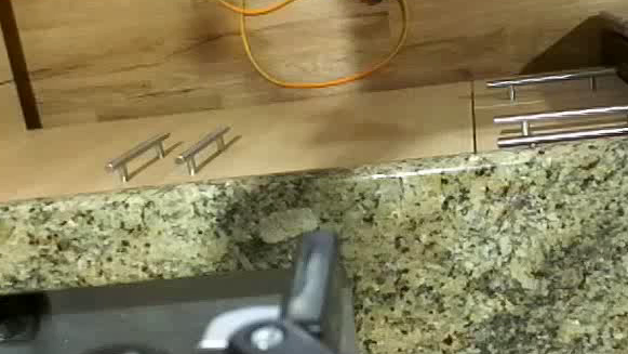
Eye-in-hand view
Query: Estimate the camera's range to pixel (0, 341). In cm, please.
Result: 110
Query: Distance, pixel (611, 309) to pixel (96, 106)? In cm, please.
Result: 142
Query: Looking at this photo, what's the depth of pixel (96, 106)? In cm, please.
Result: 192
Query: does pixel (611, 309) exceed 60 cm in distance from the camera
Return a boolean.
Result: True
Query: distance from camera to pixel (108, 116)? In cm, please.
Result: 193
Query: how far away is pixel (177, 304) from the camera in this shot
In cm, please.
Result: 105
